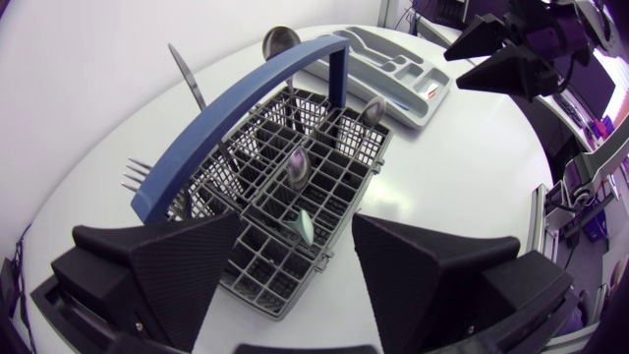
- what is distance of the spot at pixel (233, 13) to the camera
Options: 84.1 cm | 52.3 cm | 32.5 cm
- 52.3 cm
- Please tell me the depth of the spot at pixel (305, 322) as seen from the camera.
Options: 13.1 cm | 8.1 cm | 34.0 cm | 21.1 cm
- 21.1 cm
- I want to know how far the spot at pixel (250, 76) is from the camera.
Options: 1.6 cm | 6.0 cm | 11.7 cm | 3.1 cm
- 11.7 cm
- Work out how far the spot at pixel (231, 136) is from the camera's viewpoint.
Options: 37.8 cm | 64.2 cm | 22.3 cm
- 22.3 cm
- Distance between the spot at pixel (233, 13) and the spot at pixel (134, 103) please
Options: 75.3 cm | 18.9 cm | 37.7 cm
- 37.7 cm
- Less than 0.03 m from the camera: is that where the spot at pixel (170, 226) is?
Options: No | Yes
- No
